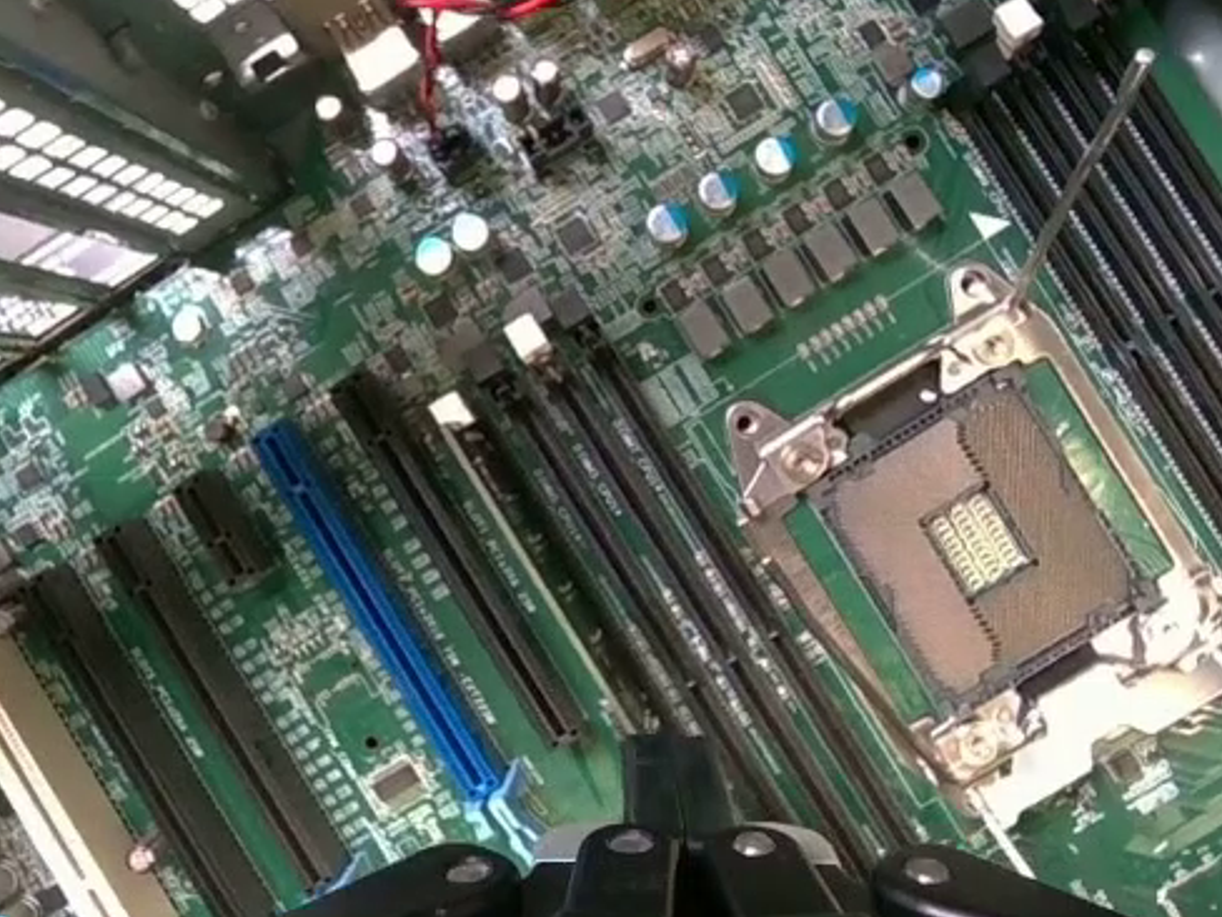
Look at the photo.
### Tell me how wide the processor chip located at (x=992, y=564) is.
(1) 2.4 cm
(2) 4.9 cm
(2)

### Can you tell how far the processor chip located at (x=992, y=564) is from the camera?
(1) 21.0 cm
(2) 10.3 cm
(1)

